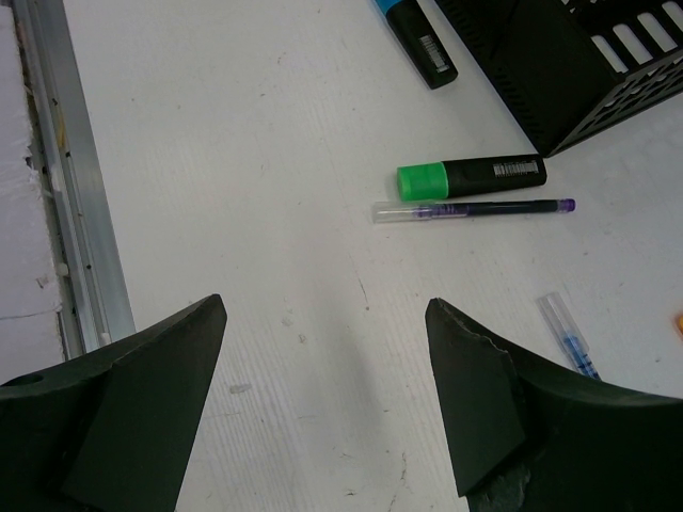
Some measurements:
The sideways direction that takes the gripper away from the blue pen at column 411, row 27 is left.
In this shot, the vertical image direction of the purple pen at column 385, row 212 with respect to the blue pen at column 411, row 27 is down.
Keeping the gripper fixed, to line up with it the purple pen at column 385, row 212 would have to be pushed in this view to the left.
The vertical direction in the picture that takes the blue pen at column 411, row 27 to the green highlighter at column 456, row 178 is down.
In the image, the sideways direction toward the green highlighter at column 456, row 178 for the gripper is right.
